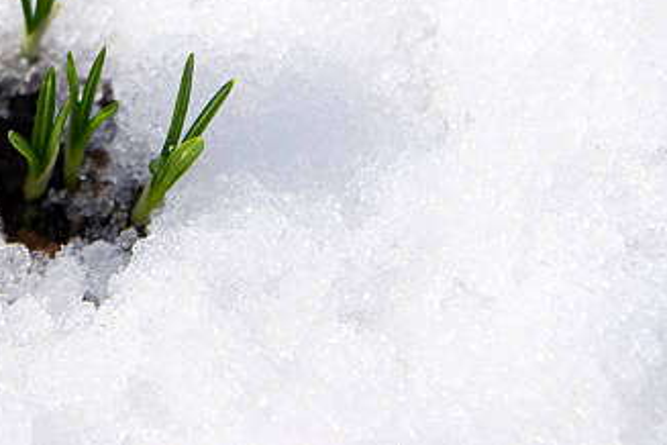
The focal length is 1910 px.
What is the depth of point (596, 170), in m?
0.45
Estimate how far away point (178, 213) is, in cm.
46.1
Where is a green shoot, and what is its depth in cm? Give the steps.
Location: (178, 145)
Endpoints: (139, 227), (194, 56)
Apparent size = sqrt((194 - 139)^2 + (227 - 56)^2) = 180 px
Real size: about 4.2 cm
Depth = focal length * real size / apparent size = 1910 * 4.2 / 180 = 44.6 cm
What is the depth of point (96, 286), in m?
0.46
